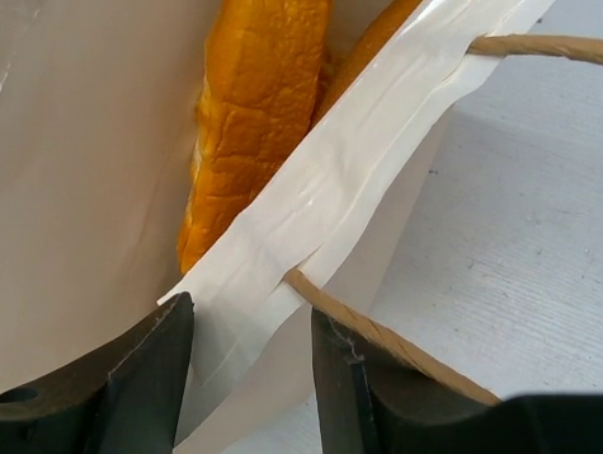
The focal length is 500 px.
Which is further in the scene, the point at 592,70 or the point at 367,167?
the point at 592,70

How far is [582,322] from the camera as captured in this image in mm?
348

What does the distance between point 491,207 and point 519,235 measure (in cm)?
2.8

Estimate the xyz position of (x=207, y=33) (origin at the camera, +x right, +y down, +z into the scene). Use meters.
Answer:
(-0.046, -0.093, 0.243)

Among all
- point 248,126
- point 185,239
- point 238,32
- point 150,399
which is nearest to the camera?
point 150,399

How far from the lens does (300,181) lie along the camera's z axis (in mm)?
147

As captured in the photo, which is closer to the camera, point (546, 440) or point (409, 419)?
point (546, 440)

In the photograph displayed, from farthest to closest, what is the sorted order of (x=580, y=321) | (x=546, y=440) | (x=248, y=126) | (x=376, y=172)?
(x=580, y=321) > (x=248, y=126) > (x=376, y=172) > (x=546, y=440)

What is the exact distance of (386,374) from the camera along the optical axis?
0.088m

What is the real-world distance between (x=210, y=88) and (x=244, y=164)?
0.148 feet

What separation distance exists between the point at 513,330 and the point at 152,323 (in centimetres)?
31.2

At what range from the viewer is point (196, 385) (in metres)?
0.145

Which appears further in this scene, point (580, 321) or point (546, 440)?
point (580, 321)

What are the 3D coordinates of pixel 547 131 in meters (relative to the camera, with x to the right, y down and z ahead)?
(0.182, -0.070, 0.381)

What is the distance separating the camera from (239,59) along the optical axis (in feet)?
0.772

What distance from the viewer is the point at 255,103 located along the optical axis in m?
0.253

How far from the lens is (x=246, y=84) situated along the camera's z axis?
24.4cm

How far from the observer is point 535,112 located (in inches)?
15.22

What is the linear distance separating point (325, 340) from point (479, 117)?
33.2 cm

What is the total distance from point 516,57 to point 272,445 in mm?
358

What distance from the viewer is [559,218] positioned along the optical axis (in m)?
0.366

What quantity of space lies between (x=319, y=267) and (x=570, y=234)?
11.48 inches

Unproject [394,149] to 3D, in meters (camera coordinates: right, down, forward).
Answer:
(0.025, -0.021, 0.139)
